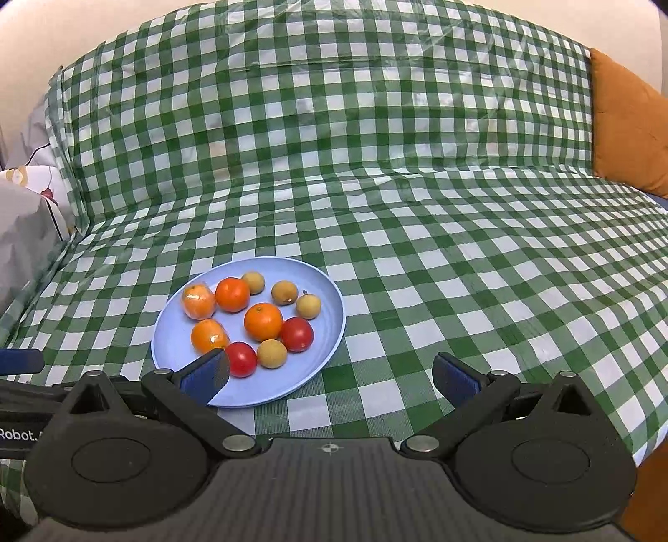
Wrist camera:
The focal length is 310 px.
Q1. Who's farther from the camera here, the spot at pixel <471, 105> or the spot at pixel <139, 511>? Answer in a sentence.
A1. Comparing the spot at pixel <471, 105> with the spot at pixel <139, 511>, the object at greater depth is the spot at pixel <471, 105>.

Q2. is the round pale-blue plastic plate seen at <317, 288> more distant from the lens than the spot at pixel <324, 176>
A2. No

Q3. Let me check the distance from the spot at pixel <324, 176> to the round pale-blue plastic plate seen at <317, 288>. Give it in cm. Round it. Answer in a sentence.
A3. The estimated distance from the round pale-blue plastic plate seen at <317, 288> to the spot at pixel <324, 176> is 32 cm.

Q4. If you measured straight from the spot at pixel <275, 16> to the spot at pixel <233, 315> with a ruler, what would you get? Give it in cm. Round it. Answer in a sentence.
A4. The direct distance between the spot at pixel <275, 16> and the spot at pixel <233, 315> works out to 56 cm.

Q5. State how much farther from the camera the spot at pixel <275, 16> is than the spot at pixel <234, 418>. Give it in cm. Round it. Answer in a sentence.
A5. Compared with the spot at pixel <234, 418>, the spot at pixel <275, 16> is farther from the lens by 21 cm.

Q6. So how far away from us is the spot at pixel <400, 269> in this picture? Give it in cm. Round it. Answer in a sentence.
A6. The distance from the camera to the spot at pixel <400, 269> is 36 cm.

